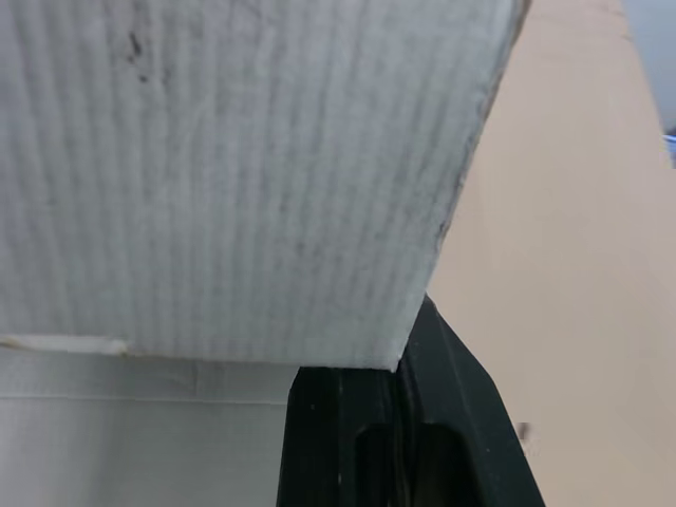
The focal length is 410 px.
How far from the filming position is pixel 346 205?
5.1 centimetres

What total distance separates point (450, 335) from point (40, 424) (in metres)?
0.10

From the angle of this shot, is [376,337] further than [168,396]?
No

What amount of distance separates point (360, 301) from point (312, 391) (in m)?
0.02

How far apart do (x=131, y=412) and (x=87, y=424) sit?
0.037 feet

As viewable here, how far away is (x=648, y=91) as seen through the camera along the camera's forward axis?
0.699 ft

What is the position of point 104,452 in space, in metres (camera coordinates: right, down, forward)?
(-0.060, 0.050, 0.104)

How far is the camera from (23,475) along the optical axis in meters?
0.10

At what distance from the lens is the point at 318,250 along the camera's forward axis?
0.173 ft

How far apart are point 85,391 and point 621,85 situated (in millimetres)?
266

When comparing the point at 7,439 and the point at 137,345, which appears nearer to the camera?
the point at 137,345

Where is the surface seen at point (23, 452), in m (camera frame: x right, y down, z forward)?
(-0.079, 0.049, 0.101)

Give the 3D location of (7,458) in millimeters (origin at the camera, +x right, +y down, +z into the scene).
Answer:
(-82, 50, 100)

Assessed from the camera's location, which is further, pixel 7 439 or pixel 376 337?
pixel 7 439

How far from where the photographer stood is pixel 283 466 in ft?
0.18

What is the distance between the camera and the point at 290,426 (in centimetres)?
5.7

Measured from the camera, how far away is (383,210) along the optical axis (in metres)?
0.05

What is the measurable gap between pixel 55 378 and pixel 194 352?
0.08 m

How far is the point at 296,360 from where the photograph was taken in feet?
0.20

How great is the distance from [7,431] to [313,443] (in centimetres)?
9.5

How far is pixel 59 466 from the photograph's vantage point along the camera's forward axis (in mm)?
101
